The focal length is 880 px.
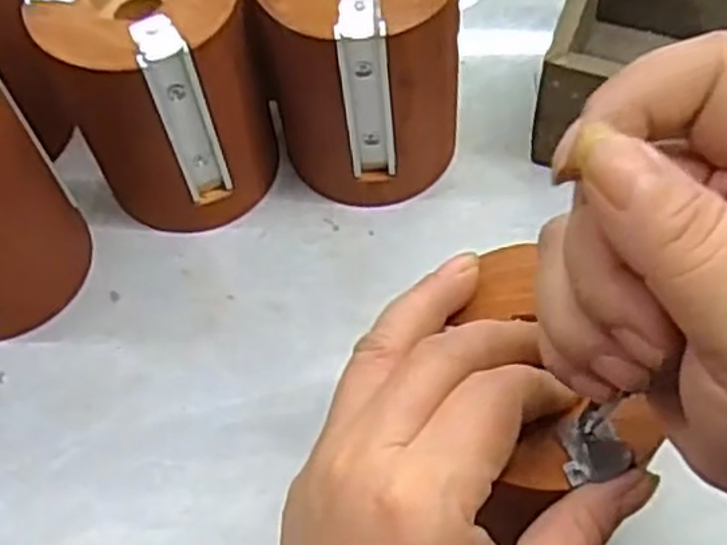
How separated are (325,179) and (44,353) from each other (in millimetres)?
141

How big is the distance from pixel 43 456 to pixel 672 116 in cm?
28.1

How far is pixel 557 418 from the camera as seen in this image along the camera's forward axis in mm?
242

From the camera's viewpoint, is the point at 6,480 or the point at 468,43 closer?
the point at 6,480

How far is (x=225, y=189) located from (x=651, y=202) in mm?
255

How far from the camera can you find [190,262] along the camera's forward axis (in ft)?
1.31

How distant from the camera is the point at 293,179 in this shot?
42.1cm

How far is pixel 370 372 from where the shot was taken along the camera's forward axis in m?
0.24

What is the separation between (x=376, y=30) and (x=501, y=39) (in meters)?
0.15

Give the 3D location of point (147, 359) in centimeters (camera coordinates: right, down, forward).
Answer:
(-9.0, 3.7, 37.2)

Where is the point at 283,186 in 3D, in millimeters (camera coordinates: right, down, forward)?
(-37, -39, 420)

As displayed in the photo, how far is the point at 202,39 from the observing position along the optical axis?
0.33 m

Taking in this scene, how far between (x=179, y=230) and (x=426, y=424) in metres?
0.22

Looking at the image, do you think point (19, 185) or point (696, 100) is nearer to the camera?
point (696, 100)

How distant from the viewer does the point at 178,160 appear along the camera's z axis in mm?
374

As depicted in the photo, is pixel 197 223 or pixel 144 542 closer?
pixel 144 542

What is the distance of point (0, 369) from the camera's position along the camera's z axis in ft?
1.23

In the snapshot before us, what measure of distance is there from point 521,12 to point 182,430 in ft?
0.91

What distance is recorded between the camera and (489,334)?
236mm

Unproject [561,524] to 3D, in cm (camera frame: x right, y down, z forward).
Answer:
(5.2, 6.6, 22.5)

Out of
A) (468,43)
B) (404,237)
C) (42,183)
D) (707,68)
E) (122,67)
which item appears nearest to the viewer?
(707,68)

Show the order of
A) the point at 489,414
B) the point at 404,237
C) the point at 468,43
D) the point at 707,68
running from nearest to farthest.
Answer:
the point at 707,68
the point at 489,414
the point at 404,237
the point at 468,43

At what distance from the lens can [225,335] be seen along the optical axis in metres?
0.38
